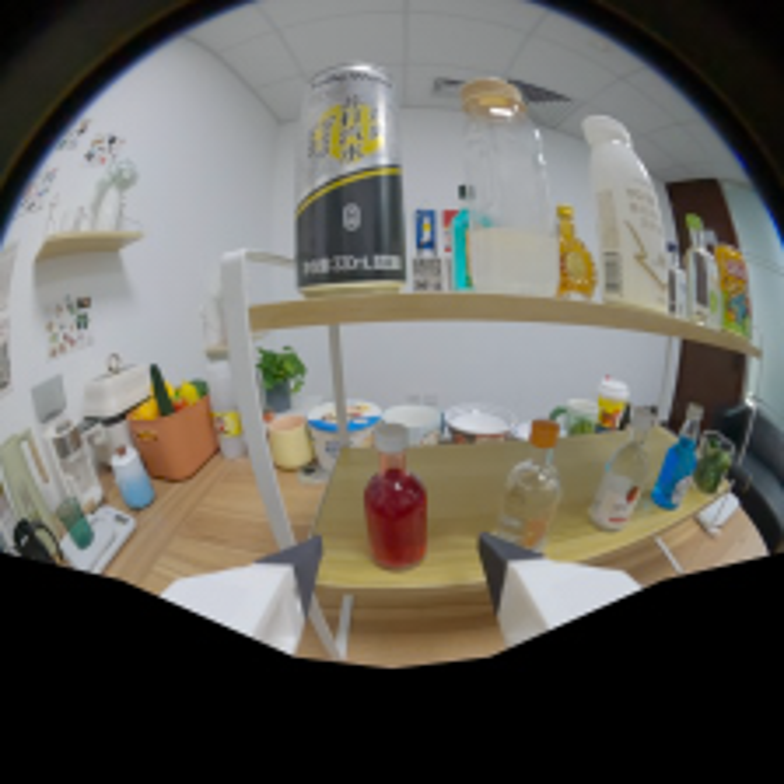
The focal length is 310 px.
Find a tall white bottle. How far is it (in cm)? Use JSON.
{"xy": [631, 250], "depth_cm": 11.8}
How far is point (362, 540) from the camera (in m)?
0.208
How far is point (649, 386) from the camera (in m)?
2.011
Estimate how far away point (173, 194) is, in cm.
73.2
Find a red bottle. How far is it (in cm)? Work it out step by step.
Position in the image: (397, 502)
Edge pixels: (365, 497), (425, 497)
Size in the image = 425 − 365 = 60 px
Physical size ≈ 3.4 cm
Depth = focal length × physical size ÷ size in the image = 310 × 3.4 ÷ 60 = 17.6 cm
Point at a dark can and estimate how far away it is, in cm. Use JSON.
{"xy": [348, 176], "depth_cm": 10.6}
